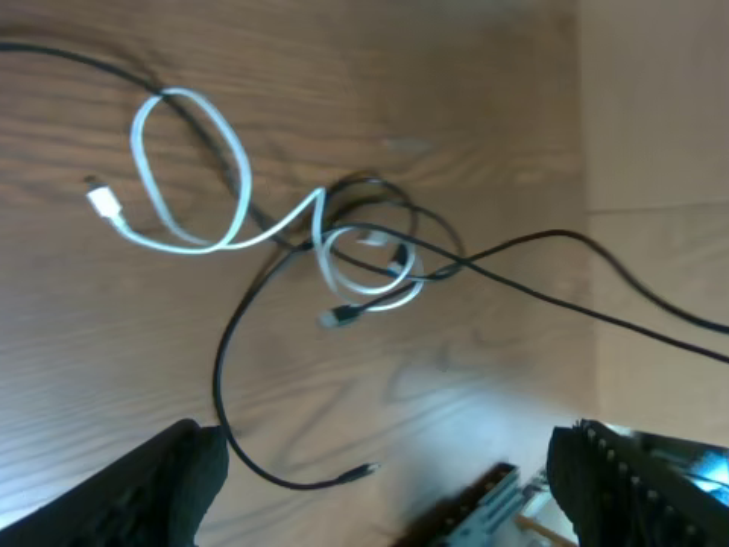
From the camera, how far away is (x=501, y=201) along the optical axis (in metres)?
0.67

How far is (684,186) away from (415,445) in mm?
619

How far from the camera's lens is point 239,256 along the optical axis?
389 millimetres

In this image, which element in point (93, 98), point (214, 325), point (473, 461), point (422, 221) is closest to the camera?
point (93, 98)

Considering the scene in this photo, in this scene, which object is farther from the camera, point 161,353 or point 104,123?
point 161,353

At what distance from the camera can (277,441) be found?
0.41 metres

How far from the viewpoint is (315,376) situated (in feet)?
1.46

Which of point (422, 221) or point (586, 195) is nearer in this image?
point (422, 221)

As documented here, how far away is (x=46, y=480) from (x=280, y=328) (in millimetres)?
183

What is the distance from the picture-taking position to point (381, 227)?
0.50m

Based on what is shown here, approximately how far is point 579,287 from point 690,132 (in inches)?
12.02

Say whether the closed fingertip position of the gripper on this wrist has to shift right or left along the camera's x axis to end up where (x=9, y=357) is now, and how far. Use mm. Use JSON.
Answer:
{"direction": "left", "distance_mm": 205}

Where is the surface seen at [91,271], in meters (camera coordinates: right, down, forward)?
(-0.171, -0.001, 0.317)

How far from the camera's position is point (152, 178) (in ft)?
1.12

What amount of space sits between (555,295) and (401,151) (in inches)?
16.48

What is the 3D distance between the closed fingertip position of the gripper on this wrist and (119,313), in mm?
285

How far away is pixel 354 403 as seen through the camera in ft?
1.57

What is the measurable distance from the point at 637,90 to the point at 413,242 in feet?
1.84

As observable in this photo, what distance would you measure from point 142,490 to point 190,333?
304mm

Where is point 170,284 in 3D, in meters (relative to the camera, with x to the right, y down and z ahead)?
(-0.135, 0.008, 0.352)

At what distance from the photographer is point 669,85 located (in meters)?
0.77

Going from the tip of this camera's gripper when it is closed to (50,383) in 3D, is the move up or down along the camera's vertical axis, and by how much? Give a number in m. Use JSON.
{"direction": "down", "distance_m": 0.032}

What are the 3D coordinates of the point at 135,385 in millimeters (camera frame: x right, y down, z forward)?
(-152, 75, 336)

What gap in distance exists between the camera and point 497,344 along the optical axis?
2.181 ft

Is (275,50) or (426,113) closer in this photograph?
(275,50)

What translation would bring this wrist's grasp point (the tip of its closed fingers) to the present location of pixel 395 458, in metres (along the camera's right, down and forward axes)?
(0.029, 0.161, 0.424)

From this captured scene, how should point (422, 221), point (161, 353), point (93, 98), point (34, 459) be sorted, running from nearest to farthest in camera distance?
point (34, 459) < point (93, 98) < point (161, 353) < point (422, 221)
